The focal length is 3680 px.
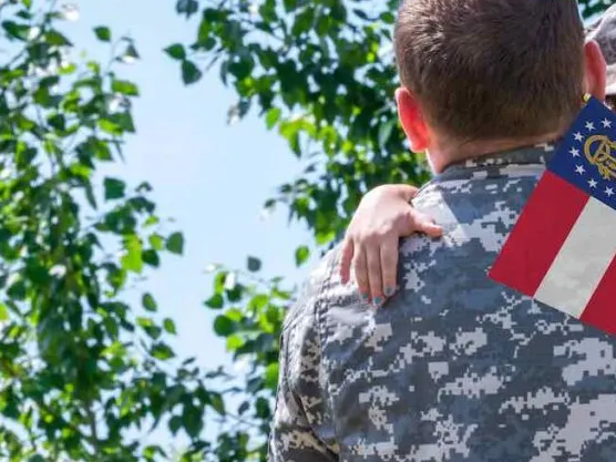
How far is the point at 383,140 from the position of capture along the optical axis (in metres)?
10.2

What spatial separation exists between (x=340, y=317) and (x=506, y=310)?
21cm

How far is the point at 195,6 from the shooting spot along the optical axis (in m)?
10.6

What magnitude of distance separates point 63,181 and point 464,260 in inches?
292

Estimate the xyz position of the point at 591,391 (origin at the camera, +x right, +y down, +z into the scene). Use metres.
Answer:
(0.26, 0.15, 3.41)

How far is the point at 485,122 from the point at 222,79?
6.81 metres

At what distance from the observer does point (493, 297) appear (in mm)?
3466

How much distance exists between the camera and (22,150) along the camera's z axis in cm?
1102

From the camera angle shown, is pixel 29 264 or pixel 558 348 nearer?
pixel 558 348

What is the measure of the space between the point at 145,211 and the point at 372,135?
0.71 m

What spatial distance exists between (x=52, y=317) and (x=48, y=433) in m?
0.52

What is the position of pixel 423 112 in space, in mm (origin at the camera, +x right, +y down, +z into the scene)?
(114, -117, 3625)

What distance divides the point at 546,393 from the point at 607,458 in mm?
82

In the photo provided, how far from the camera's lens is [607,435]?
3.40 m

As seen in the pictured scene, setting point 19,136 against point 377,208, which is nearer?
point 377,208

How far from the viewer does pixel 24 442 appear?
11.7m

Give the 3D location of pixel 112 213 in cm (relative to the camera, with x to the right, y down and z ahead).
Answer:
(-57, -5, 1077)

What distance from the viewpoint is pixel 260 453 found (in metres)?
10.6

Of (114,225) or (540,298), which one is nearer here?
(540,298)

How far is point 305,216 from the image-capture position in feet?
36.9

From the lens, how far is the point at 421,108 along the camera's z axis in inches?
143
